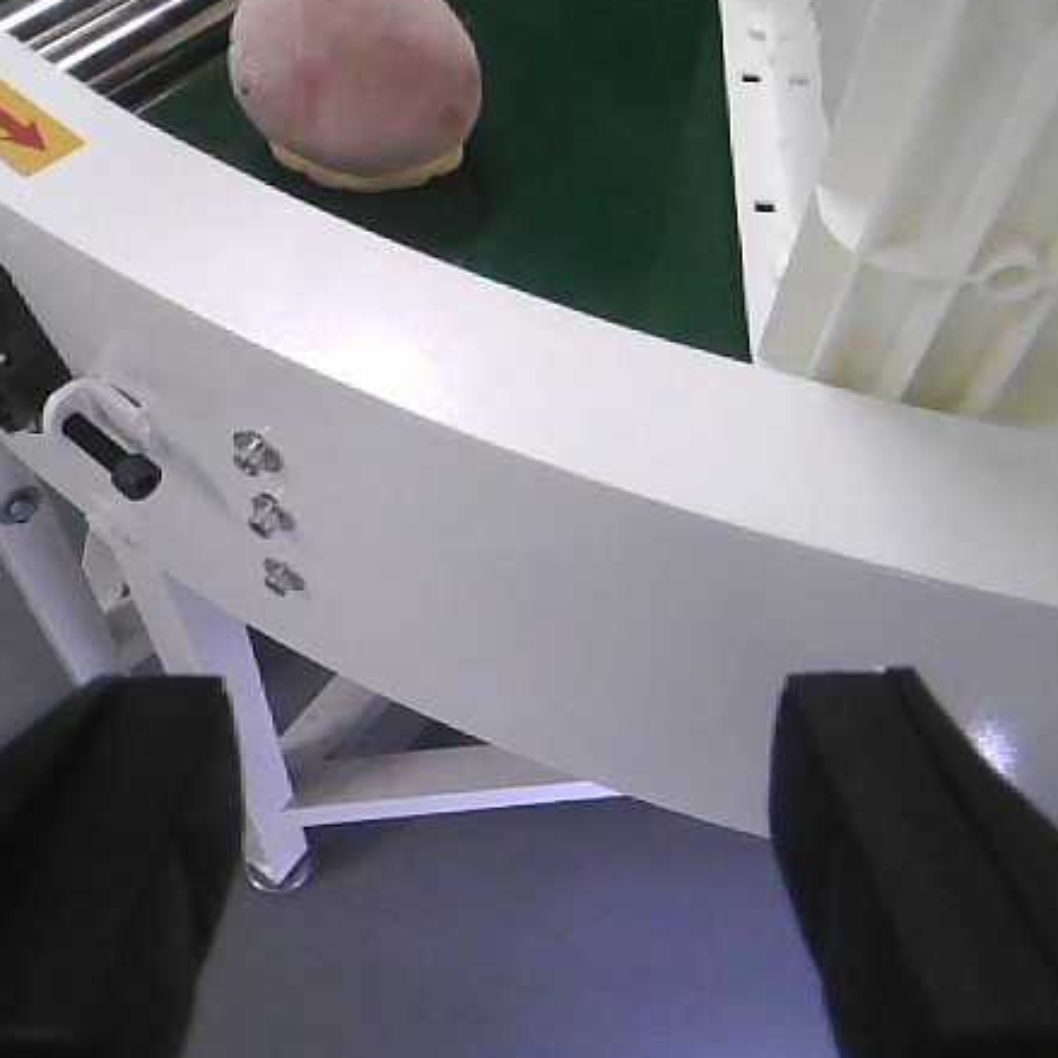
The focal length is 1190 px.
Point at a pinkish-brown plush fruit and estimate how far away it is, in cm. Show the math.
Location: (355, 71)
Opposite edges: (265, 135), (446, 8)
Span in pixels = √((446 - 265)² + (135 - 8)²) = 221 px
Physical span ≈ 8.0 cm
Depth = focal length × physical span / span in pixels = 1190 × 8.0 / 221 = 43.1 cm
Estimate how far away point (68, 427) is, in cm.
44.8
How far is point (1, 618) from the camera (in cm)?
122.7
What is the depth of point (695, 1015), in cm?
100.7
